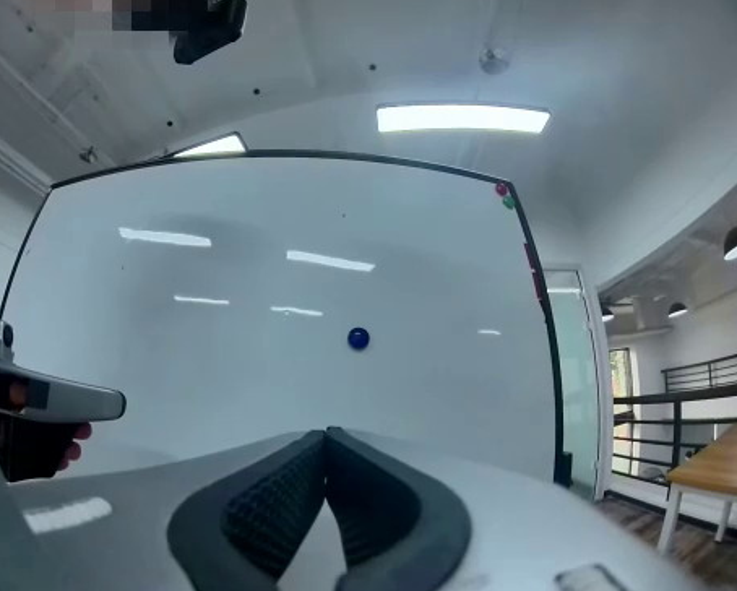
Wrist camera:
Question: Please give distance of the blue magnet at pixel (x=357, y=340) from the spot at pixel (x=395, y=194). Use a full sentence.
Answer: A straight line from the blue magnet at pixel (x=357, y=340) to the spot at pixel (x=395, y=194) would be 27.7 centimetres long.

Question: Checking: how far is the whiteboard at pixel (x=193, y=349) from my camera right now? Use a full sentence.
Answer: The distance from the camera to the whiteboard at pixel (x=193, y=349) is 27.6 centimetres.

Question: Report the depth value at the blue magnet at pixel (x=357, y=340). Use a full sentence.
Answer: The range from the camera to the blue magnet at pixel (x=357, y=340) is 33.0 centimetres.

Question: I need to know which of the spot at pixel (x=416, y=104) and the spot at pixel (x=98, y=247) is farther from the camera. Use a full sentence.
Answer: Measured from the camera, the farther of the spot at pixel (x=416, y=104) and the spot at pixel (x=98, y=247) is the spot at pixel (x=416, y=104).

Question: Between the spot at pixel (x=453, y=198) and the spot at pixel (x=283, y=80), which is further from where the shot was taken? Use a full sentence.
Answer: Of the spot at pixel (x=283, y=80) and the spot at pixel (x=453, y=198), the more remote from the camera is the spot at pixel (x=283, y=80).

